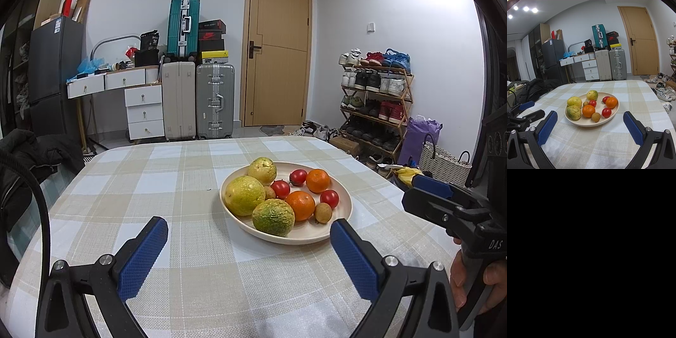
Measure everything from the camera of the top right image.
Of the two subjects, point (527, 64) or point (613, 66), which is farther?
point (527, 64)

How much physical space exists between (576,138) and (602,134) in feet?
0.232

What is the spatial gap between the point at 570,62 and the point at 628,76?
5.200 ft

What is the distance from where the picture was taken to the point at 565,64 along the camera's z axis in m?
1.959

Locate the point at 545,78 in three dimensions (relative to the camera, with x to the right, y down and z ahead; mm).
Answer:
(-1602, -250, 2463)

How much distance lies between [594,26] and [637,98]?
1864mm

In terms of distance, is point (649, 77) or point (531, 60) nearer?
point (649, 77)

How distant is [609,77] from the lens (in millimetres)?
1815

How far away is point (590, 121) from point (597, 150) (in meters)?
0.105

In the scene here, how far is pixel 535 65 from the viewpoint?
7.809 feet

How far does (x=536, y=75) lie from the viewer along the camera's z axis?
2.541 m

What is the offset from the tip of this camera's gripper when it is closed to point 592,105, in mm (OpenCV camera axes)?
(6, 31, 160)

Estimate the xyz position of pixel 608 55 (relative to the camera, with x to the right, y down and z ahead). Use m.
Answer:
(0.381, -0.634, 1.640)

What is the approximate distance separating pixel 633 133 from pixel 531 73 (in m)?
3.555

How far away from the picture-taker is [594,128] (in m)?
0.203

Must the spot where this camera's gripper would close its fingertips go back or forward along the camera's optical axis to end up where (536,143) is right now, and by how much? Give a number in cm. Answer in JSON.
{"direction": "back", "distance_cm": 8.7}

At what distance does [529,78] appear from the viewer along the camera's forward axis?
270.1 cm

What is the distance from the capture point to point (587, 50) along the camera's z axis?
179.5cm

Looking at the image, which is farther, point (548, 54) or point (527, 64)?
point (527, 64)

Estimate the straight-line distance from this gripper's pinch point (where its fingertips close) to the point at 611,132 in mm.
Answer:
109

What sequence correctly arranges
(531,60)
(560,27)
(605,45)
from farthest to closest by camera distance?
(531,60), (560,27), (605,45)

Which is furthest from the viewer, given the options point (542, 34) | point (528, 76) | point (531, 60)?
point (528, 76)

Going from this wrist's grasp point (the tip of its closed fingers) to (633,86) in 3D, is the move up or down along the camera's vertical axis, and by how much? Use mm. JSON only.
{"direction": "up", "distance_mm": 39}

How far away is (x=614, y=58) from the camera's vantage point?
1603 millimetres

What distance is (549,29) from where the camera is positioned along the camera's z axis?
2.124m

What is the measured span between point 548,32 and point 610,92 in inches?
120.41

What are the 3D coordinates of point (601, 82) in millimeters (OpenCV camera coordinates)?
(73, -12, 561)
